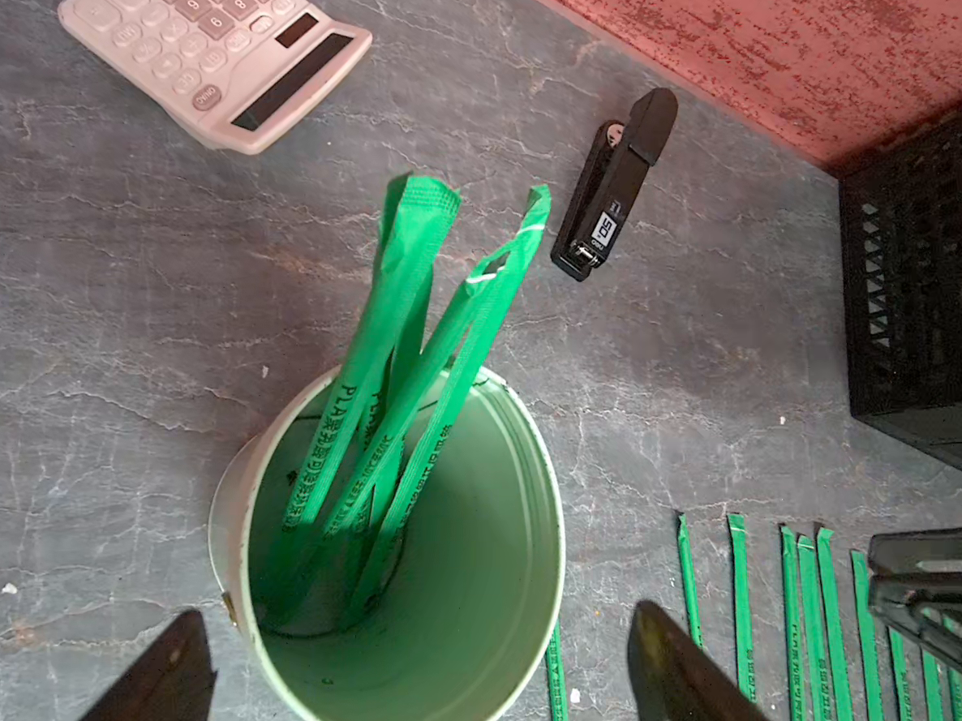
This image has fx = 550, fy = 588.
1. What's the span of the black stapler at (627, 146) along its longest direction? [m] Just the number.
0.149
